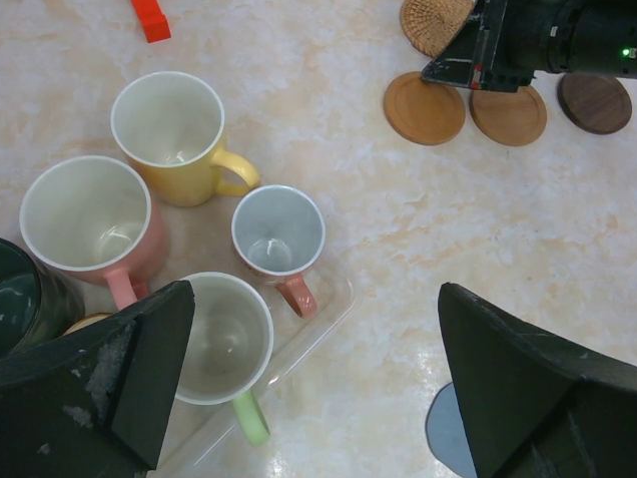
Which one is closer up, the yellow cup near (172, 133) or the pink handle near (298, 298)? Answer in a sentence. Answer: It looks like the pink handle is nearer.
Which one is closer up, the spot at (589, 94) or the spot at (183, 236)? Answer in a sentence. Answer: It looks like the spot at (183, 236) is nearer.
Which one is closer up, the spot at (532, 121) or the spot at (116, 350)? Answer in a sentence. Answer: It looks like the spot at (116, 350) is nearer.
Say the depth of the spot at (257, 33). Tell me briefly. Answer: Roughly 0.471 m from the viewpoint.
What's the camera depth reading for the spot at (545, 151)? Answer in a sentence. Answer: It's 0.478 m away.
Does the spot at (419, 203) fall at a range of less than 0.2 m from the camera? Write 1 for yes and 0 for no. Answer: 0
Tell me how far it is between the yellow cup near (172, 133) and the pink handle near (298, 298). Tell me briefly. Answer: approx 0.197 m
